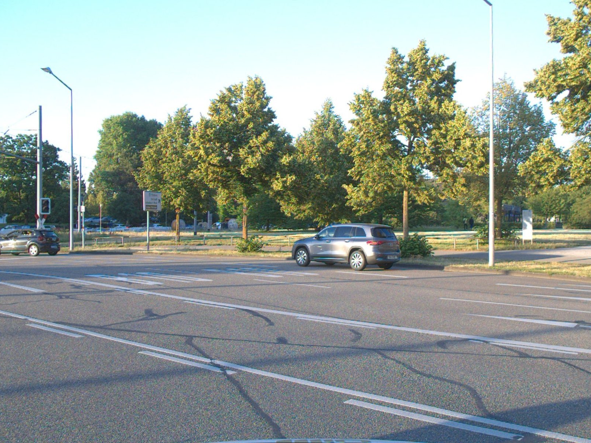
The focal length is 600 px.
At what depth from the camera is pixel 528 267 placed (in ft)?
68.5

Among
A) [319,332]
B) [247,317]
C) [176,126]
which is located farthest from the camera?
[176,126]

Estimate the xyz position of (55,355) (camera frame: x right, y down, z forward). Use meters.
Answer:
(-2.76, 1.47, 6.87)

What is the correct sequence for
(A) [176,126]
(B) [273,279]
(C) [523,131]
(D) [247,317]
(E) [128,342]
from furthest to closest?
(A) [176,126] → (C) [523,131] → (B) [273,279] → (D) [247,317] → (E) [128,342]

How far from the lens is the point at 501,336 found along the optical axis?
338 inches

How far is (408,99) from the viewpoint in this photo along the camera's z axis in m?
26.4

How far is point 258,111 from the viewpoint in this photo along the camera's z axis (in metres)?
32.8

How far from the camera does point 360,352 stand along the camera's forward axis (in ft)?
24.0

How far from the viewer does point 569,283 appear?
677 inches

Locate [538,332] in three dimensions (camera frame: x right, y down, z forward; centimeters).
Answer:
(363, 158, 894)

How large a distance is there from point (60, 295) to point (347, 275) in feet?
29.8

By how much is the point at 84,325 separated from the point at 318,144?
31596 mm

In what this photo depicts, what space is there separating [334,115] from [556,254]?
1840 centimetres

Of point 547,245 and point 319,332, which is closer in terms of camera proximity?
point 319,332

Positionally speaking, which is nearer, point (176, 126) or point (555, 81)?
point (555, 81)

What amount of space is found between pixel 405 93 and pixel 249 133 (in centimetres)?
954

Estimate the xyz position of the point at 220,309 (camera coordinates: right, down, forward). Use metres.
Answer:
(-1.37, 1.53, 10.92)

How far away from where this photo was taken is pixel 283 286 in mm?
15382

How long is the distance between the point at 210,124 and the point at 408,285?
61.8 feet

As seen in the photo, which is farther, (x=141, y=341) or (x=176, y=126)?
(x=176, y=126)

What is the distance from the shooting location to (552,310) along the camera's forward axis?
11324 mm

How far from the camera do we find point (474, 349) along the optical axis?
7.53m

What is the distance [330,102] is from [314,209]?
24.2ft
